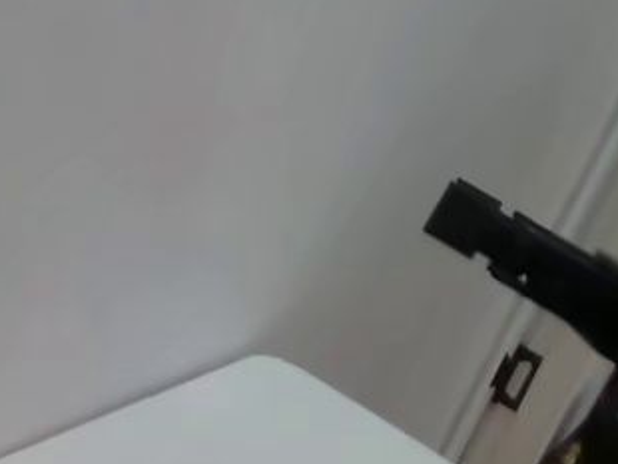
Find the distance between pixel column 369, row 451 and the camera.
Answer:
68.0 cm
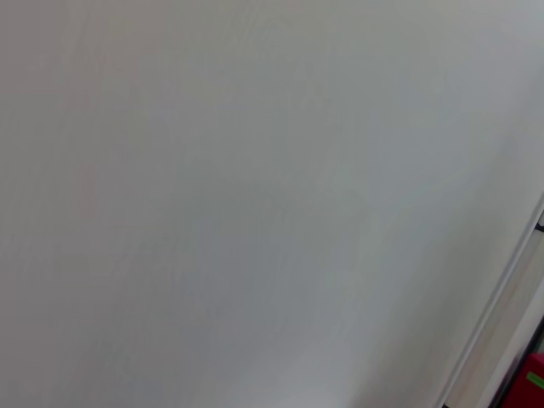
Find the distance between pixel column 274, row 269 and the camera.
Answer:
47.3 cm
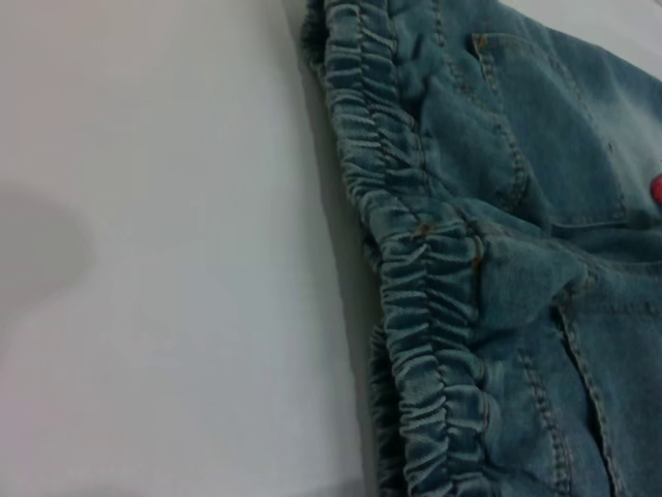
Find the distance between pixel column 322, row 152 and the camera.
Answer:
28.8 cm
